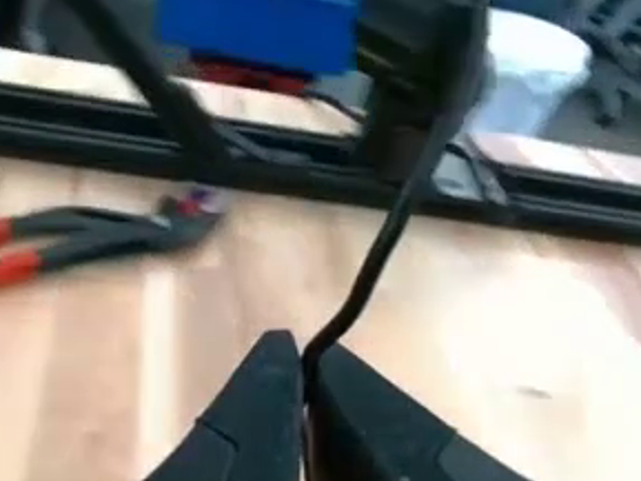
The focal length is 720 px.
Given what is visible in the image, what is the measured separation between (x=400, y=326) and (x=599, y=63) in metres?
3.546

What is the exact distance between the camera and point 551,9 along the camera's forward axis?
2.590 metres

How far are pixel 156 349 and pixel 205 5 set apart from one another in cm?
159.1

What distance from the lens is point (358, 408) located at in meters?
0.081

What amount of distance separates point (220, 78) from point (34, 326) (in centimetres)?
169.3

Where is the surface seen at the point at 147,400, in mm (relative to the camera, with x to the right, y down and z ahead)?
(-79, 73, 320)

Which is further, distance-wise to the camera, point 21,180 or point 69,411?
point 21,180

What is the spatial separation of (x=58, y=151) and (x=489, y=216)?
0.311 metres

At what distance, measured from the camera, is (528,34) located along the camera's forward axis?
1.749 meters

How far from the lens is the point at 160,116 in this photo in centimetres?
46.1

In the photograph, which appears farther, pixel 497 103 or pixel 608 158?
pixel 497 103

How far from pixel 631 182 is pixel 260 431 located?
64.2 cm

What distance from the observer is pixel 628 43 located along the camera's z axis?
3.455 metres

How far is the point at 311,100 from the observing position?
0.657m

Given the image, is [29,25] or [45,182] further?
[29,25]

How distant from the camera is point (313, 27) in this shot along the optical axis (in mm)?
1853

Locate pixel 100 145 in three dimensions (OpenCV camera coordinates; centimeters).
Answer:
(-14.6, -6.3, 46.2)

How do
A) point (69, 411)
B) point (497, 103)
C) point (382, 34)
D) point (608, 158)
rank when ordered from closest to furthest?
1. point (69, 411)
2. point (382, 34)
3. point (608, 158)
4. point (497, 103)

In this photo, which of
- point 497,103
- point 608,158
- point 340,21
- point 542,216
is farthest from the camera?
point 340,21

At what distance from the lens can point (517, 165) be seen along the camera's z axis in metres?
0.611

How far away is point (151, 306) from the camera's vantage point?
1.224 ft

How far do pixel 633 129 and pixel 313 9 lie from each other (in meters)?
2.104

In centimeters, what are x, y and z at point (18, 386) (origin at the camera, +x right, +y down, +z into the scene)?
(-13.4, 6.5, 30.3)
